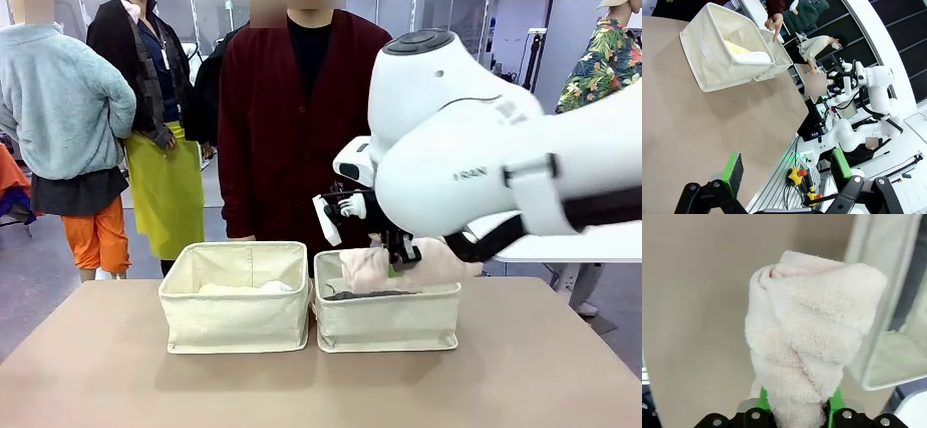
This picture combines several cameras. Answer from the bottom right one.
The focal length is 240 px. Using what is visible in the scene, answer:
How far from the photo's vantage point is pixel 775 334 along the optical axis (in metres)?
0.115

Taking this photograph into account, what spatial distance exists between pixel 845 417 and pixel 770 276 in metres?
0.079

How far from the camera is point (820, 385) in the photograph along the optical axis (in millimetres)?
113

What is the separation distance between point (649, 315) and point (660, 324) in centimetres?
2.4

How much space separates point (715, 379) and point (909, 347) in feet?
1.265

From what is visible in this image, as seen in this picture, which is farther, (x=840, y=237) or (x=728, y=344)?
(x=728, y=344)

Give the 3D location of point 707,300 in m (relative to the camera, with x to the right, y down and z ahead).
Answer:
(-0.114, -0.031, 0.344)

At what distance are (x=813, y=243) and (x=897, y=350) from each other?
26.5 cm

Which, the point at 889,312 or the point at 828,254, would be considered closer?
the point at 889,312

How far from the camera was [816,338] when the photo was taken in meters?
0.109

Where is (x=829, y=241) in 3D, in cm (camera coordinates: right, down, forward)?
(6.6, -11.9, 34.6)

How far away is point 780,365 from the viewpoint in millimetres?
116

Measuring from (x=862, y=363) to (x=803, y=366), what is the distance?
25.1 centimetres

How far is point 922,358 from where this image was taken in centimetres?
43.2

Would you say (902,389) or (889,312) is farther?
(902,389)

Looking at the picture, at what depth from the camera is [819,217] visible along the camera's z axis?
32.4 cm

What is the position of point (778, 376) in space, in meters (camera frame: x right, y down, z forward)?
(-0.003, 0.027, 0.115)

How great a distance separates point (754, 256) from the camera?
0.331 meters

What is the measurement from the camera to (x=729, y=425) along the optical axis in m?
0.100

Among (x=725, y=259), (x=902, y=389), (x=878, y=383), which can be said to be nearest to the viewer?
(x=725, y=259)

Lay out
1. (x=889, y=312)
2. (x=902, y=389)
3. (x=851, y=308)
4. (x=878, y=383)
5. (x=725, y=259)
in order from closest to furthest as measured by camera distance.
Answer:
(x=851, y=308), (x=889, y=312), (x=725, y=259), (x=878, y=383), (x=902, y=389)

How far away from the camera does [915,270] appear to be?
1.034 ft
